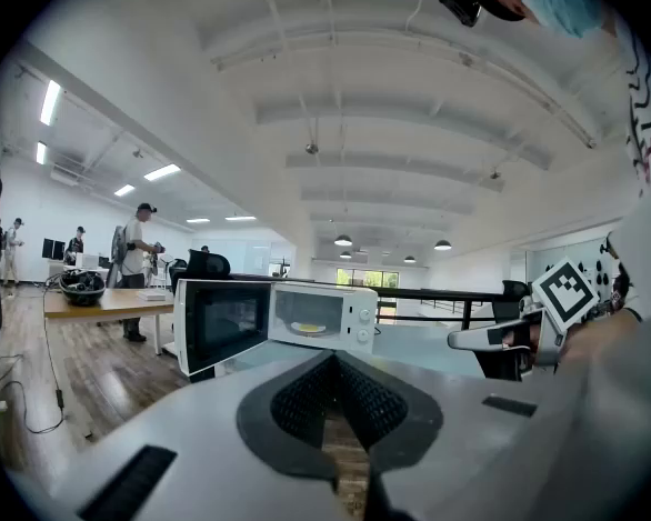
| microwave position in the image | (323, 314) |
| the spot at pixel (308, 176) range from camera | 4.0 metres |
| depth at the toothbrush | Not in the image |
